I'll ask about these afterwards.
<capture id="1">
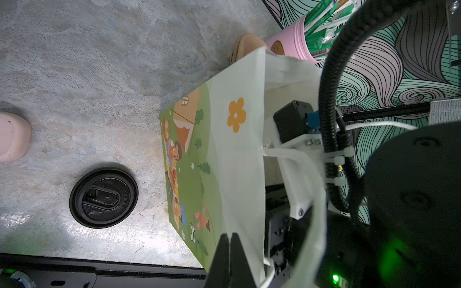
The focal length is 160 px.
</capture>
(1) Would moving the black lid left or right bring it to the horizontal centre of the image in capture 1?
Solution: right
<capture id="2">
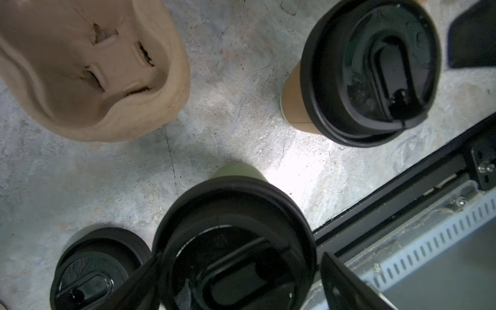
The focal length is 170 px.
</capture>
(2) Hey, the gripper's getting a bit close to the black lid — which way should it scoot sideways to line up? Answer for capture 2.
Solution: right
